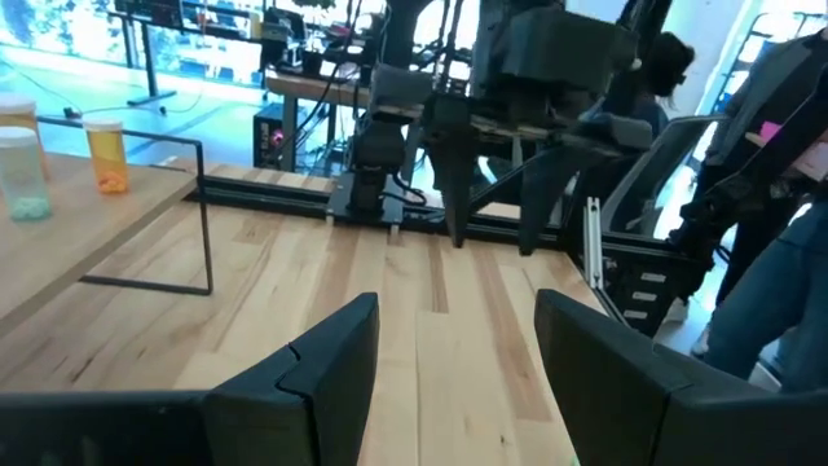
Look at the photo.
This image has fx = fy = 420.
- Where's the small orange bottle @ (x=105, y=130) relative to you, gripper frame, all three ways, in inches? Tell me briefly.
- You'd move 10.2 inches left, 0.9 inches up and 9.5 inches forward.
